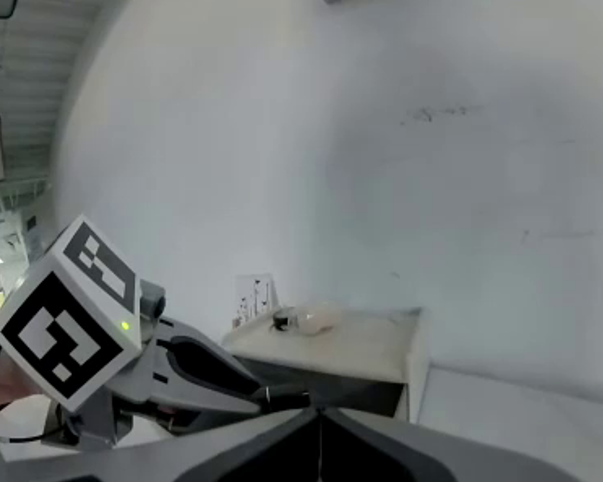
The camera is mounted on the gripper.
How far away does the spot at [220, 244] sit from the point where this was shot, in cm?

about 48.0 cm

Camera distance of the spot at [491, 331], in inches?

about 9.1 in

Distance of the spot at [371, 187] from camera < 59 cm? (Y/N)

Y

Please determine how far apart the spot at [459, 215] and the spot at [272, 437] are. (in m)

about 0.279 m

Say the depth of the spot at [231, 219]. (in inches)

about 17.8 in

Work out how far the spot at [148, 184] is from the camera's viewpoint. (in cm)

about 62.7 cm

